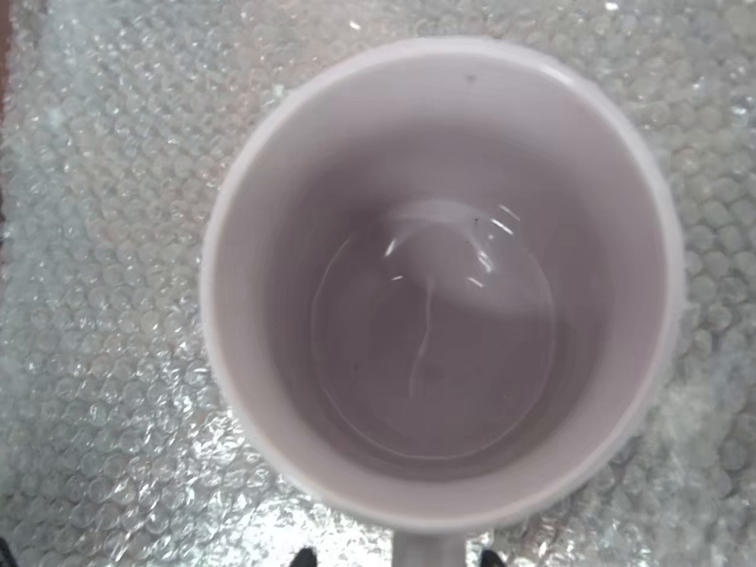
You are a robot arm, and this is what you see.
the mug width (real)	0.086 metres.
